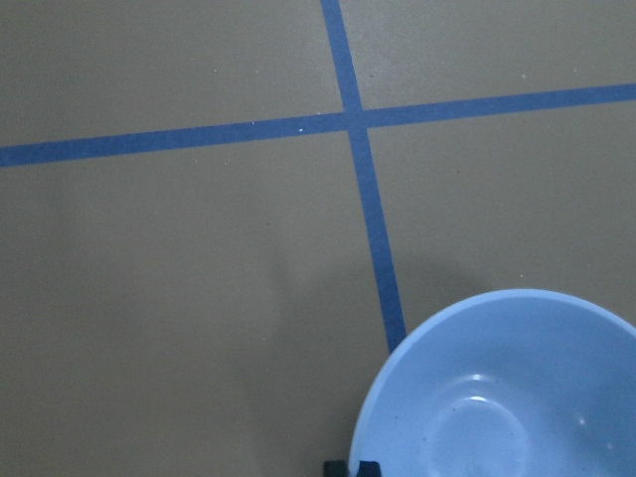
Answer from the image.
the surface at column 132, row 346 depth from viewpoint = 20.6 cm
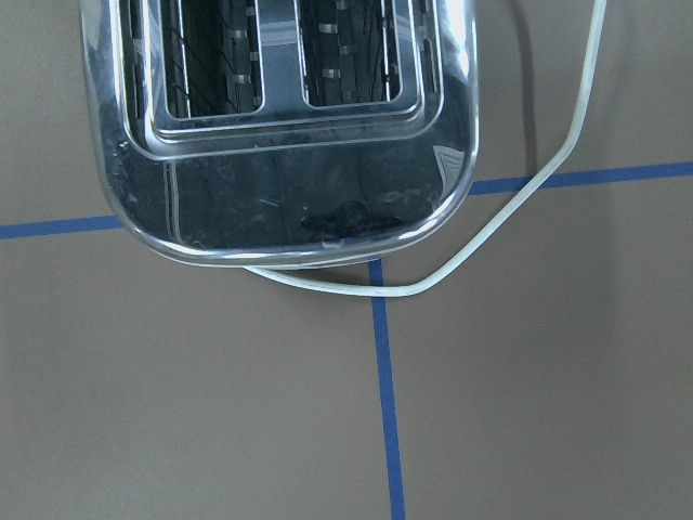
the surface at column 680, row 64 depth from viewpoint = 37.6 cm
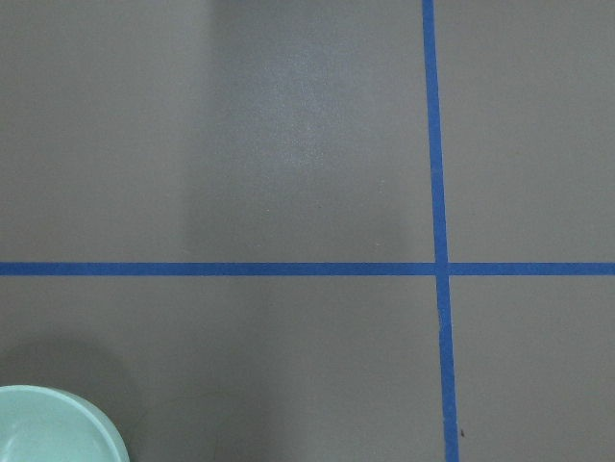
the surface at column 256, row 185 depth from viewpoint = 35.0 cm
